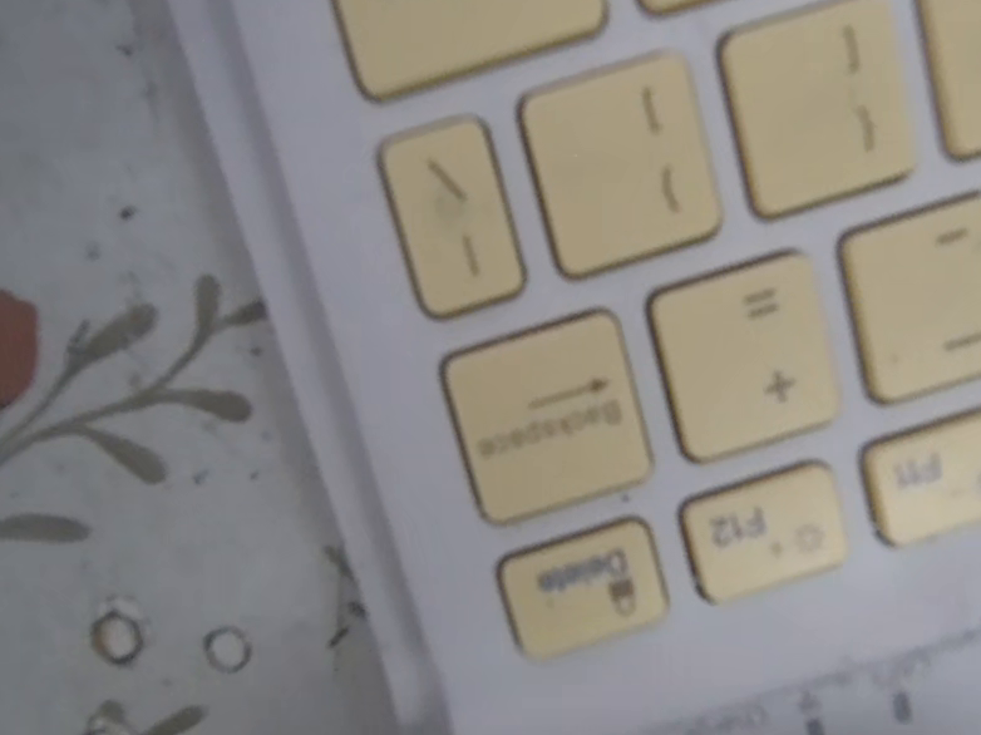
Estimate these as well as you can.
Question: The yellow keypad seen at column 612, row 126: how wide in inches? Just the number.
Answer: 0.6

